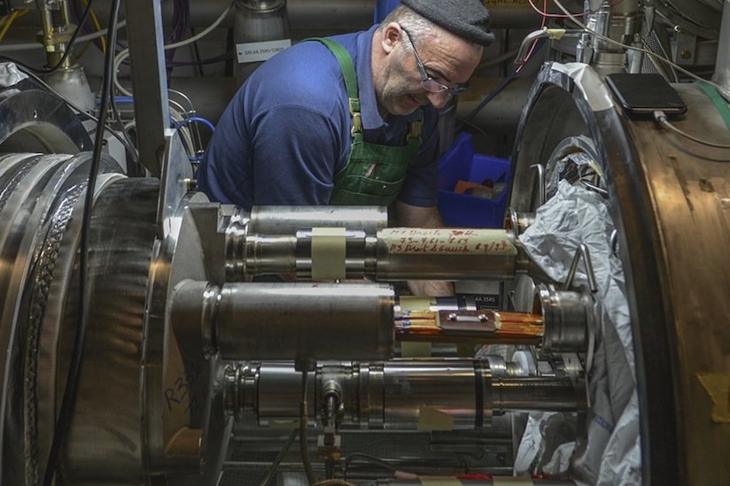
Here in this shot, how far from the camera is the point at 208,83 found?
256cm

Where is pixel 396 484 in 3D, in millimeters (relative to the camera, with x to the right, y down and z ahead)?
(35, 272, 1009)

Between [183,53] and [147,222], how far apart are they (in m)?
1.84

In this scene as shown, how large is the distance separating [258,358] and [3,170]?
401mm

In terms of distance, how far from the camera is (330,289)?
1.02m

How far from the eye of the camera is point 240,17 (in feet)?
7.80

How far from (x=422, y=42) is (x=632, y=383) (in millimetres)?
1197

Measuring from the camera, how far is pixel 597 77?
43.1 inches

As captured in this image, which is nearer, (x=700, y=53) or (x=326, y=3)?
(x=700, y=53)

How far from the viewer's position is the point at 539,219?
1.20 metres

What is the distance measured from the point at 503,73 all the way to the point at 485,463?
5.33 ft

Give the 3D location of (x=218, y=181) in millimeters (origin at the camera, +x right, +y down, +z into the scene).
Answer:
(-359, -151, 2125)

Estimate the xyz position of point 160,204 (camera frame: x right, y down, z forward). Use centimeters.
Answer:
(-24, -5, 102)

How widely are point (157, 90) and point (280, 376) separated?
469 mm

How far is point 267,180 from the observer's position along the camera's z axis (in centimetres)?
197

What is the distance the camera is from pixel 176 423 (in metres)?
1.00

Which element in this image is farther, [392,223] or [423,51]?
[392,223]

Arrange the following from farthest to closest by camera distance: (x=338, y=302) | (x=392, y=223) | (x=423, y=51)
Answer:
1. (x=392, y=223)
2. (x=423, y=51)
3. (x=338, y=302)

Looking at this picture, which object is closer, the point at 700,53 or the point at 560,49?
the point at 700,53

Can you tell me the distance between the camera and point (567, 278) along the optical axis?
1.14 metres

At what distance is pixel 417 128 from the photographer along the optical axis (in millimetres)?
2221

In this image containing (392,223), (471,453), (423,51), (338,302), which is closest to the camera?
(338,302)

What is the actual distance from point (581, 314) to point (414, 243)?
0.24 metres
